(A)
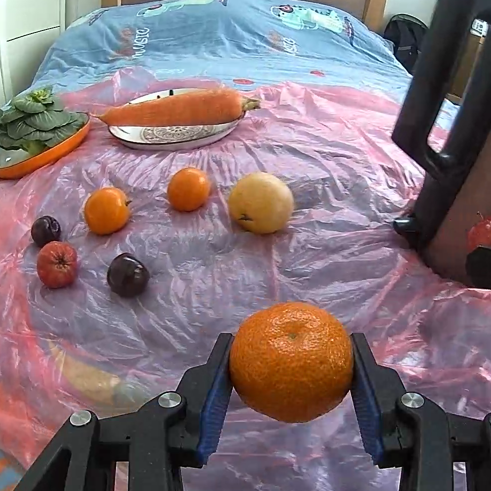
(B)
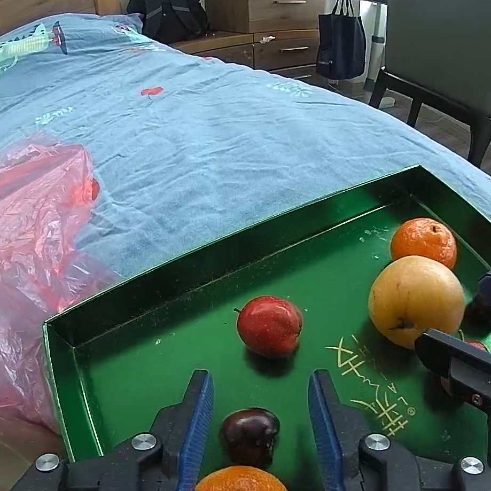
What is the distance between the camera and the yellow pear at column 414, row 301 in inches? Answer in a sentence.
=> The estimated depth of the yellow pear at column 414, row 301 from the camera is 5.9 in.
